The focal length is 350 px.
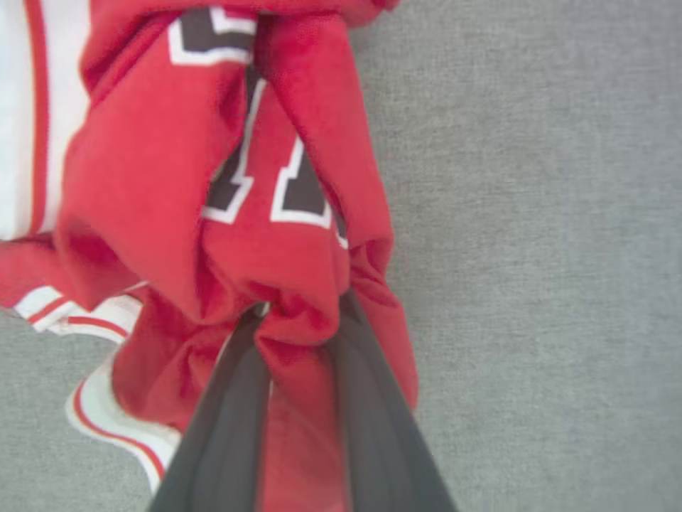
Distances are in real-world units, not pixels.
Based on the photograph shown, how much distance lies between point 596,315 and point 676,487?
10.1 cm

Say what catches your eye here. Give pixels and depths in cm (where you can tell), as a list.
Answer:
- grey worktop (575, 284): 14.8 cm
- garment (148, 178)

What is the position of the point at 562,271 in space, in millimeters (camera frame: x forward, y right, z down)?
(147, 91, 6)

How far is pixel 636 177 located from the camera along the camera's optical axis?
0.144 metres

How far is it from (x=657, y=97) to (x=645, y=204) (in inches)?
1.74

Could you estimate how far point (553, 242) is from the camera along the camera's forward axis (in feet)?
0.479

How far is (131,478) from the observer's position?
0.519 ft

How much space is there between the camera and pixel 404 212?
0.474ft

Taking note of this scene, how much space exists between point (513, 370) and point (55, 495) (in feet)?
0.749

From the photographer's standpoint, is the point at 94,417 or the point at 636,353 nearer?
the point at 94,417

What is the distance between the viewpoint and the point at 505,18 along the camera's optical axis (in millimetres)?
140

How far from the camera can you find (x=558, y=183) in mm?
144

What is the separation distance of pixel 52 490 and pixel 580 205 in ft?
0.916

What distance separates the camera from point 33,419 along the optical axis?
0.518ft

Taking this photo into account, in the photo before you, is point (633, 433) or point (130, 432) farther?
point (633, 433)

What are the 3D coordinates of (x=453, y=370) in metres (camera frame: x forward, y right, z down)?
(0.151, 0.048, 0.049)

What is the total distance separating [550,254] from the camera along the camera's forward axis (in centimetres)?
14.6
